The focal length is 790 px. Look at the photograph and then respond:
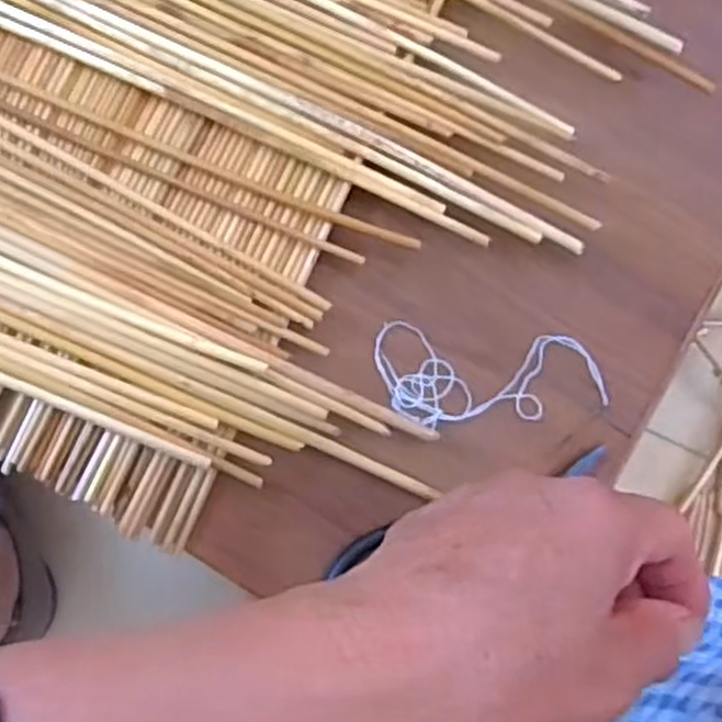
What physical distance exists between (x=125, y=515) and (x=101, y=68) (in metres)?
0.253

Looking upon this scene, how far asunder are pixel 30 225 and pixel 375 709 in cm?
33.1

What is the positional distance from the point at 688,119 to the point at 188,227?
12.34 inches

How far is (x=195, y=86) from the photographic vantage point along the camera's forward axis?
1.421 ft

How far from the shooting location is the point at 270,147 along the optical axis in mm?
442

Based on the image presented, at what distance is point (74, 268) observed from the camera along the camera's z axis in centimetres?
41.4

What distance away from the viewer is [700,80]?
19.72 inches

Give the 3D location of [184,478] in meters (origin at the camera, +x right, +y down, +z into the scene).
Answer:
(-0.100, 0.063, 0.422)

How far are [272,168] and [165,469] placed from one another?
18.0cm

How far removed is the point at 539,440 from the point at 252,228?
0.206 metres

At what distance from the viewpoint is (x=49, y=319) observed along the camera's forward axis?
40.7 centimetres

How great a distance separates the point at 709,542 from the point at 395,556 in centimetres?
61.6

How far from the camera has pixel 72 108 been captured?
1.393ft

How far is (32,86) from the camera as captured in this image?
0.420 meters

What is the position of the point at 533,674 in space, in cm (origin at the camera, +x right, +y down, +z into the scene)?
(3.9, 7.5, 20.4)

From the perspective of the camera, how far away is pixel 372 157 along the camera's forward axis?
1.482 feet

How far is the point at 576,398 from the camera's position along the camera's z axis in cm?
48.4

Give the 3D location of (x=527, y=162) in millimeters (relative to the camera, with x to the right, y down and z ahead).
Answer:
(91, -118, 470)
